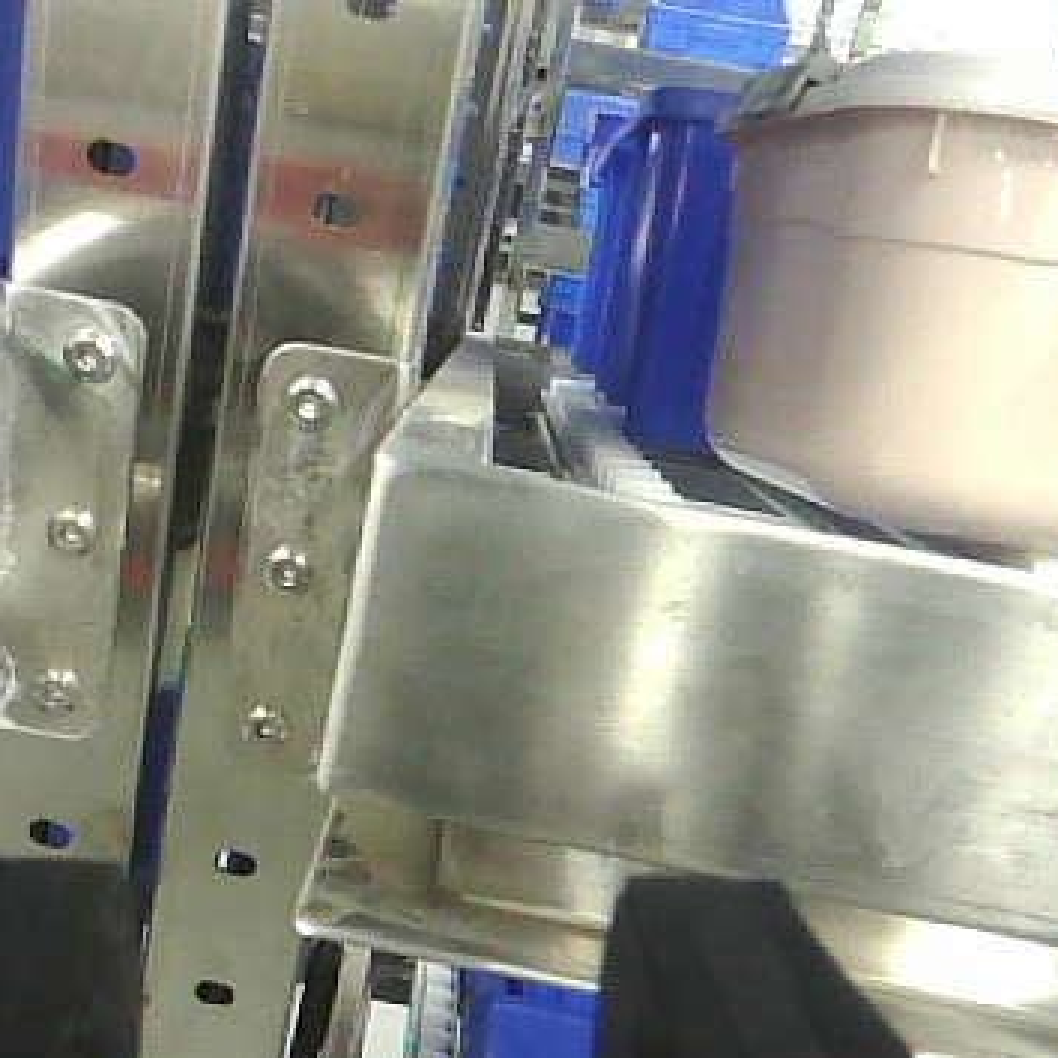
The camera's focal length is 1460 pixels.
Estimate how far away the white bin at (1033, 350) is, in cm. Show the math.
Physical size ≈ 16.2 cm
Endpoints: (1018, 549), (1055, 64)
Size in the image = sqrt((1055 - 1018)^2 + (549 - 64)^2) = 486 px
Distance = focal length * physical size / size in the image = 1460 * 16.2 / 486 = 48.7 cm
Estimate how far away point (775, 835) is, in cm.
28.3
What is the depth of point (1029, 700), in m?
0.270
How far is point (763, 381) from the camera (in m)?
0.562
